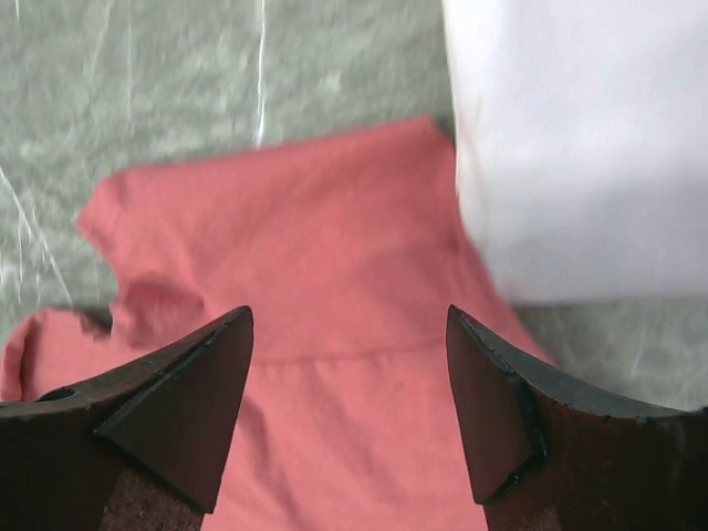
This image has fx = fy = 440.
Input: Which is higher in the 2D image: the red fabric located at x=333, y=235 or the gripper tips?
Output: The red fabric located at x=333, y=235
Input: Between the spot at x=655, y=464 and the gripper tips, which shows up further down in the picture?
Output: The spot at x=655, y=464
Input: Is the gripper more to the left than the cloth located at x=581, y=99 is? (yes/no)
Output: Yes
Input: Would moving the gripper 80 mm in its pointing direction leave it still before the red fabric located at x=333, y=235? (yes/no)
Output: No
